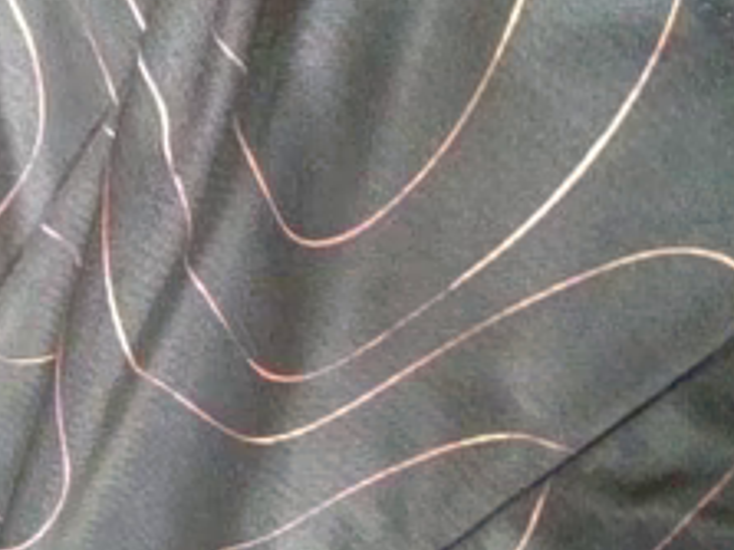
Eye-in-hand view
* **the point at <617, 505> vs the point at <27, 541> nearer:** The point at <617, 505>
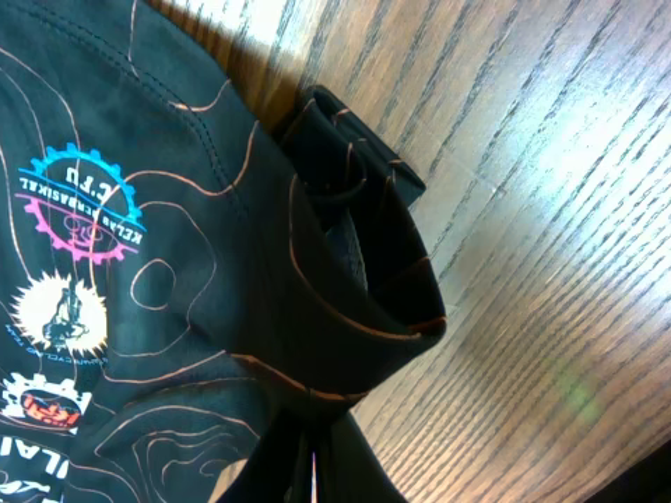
* **the point at <210, 189> vs the point at <415, 20> nearer:** The point at <415, 20>
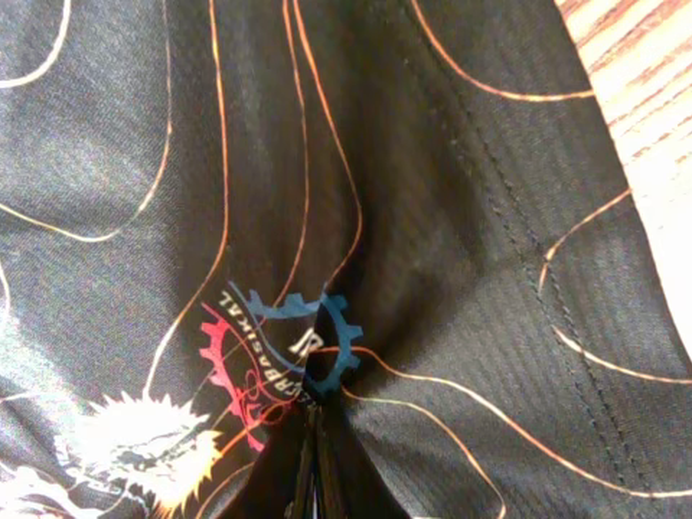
* **the point at <231, 369> vs the point at <62, 51> nearer:** The point at <62, 51>
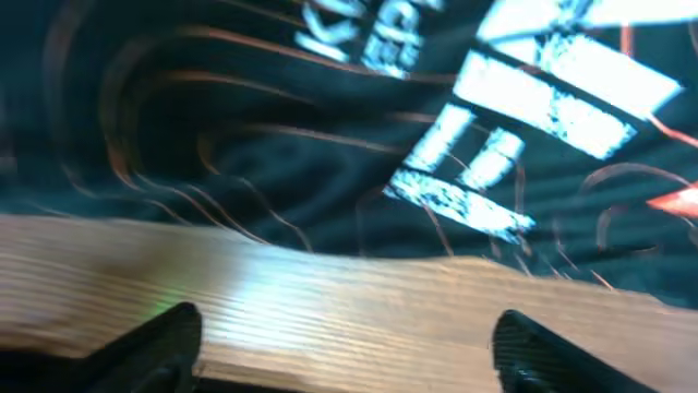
* **the point at <207, 312> vs the point at <630, 365> nearer:** The point at <207, 312>
